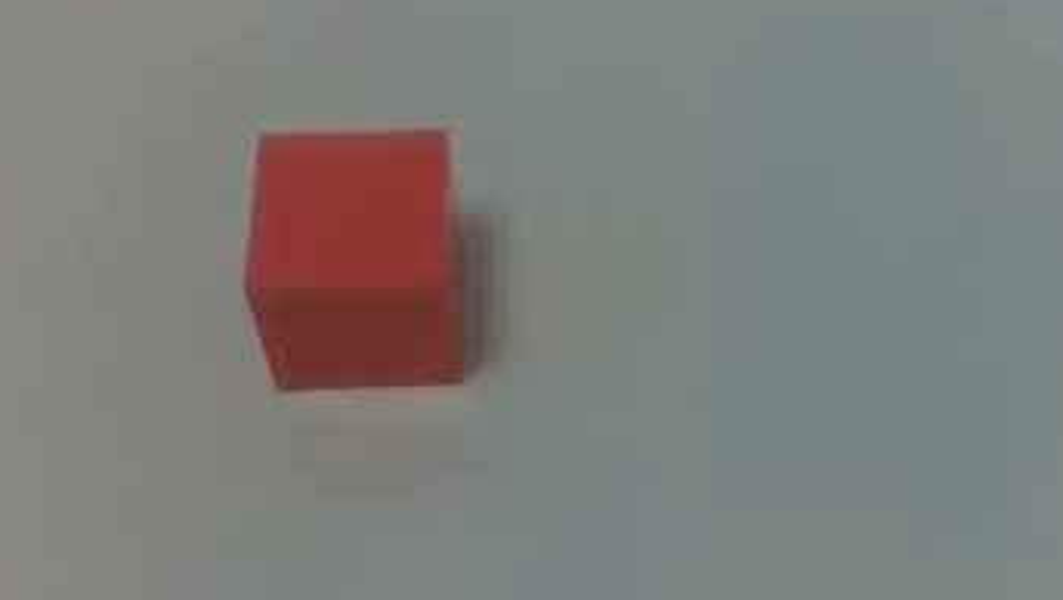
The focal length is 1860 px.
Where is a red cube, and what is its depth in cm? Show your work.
Pixel: (356, 261)
Edges: (348, 133), (360, 387)
Span in pixels = sqrt((360 - 348)^2 + (387 - 133)^2) = 254 px
True span ≈ 5.5 cm
Depth = focal length * true span / span in pixels = 1860 * 5.5 / 254 = 40.3 cm
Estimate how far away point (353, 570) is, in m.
0.380
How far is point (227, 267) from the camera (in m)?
0.426
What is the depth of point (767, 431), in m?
0.400
